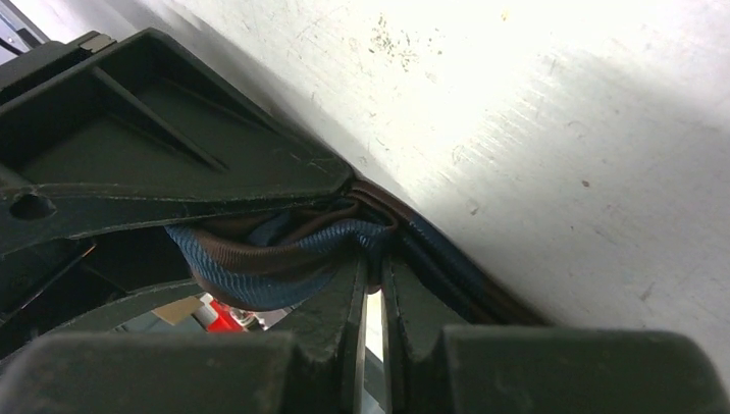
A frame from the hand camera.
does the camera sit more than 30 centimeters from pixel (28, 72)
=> nope
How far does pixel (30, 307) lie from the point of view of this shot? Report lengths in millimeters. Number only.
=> 152
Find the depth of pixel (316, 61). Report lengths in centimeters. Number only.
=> 11.2
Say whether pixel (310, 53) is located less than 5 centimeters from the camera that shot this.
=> nope
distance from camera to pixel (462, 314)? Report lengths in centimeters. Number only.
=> 12.7
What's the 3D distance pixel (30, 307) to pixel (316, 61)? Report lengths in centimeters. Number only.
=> 12.9
